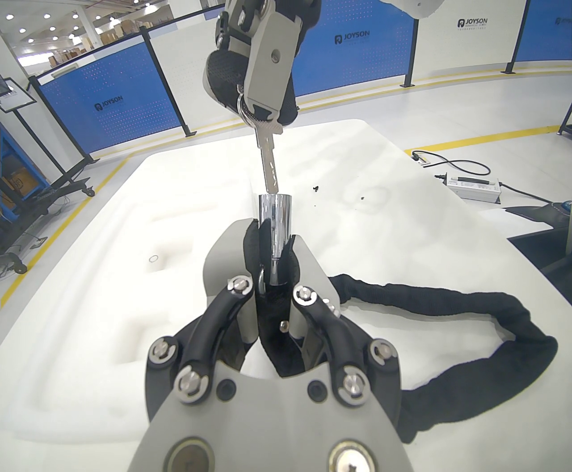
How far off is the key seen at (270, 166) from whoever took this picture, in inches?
5 in
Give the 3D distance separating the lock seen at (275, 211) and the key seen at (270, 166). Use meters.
0.03 m
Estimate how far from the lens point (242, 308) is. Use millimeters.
86 mm
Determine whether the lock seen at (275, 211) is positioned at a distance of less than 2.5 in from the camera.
no
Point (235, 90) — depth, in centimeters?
12 cm
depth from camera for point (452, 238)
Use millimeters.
231 mm
